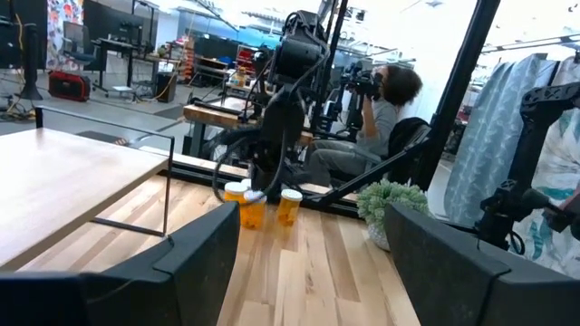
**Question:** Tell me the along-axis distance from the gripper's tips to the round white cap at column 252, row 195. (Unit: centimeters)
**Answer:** 39.1 cm

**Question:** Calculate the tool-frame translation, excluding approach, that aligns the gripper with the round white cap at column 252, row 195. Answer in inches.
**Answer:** 3.3 in to the left / 7.1 in down

